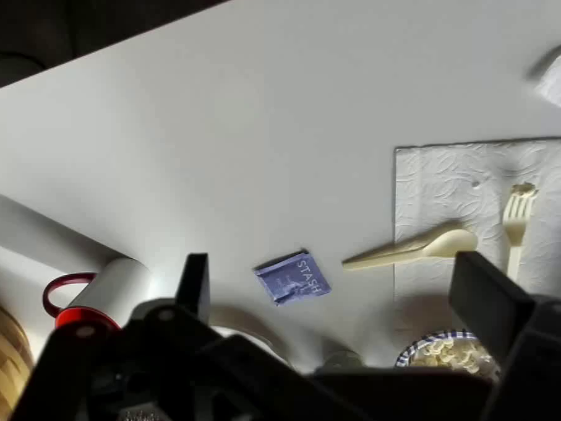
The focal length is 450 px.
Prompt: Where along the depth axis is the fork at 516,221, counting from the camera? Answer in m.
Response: In this image, the depth of the fork at 516,221 is roughly 0.46 m.

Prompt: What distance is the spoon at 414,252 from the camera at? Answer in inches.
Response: Looking through the camera, the spoon at 414,252 is about 20 in away.

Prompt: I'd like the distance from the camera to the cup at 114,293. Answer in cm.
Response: In this image, the depth of the cup at 114,293 is roughly 54 cm.

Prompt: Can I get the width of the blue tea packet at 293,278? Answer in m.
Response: The blue tea packet at 293,278 is approximately 0.07 m in width.

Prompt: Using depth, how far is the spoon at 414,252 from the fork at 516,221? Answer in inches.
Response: The actual distance between the spoon at 414,252 and the fork at 516,221 is close to 4 in.

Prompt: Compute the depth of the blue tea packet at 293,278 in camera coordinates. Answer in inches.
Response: The camera is separated from the blue tea packet at 293,278 by 22 in.

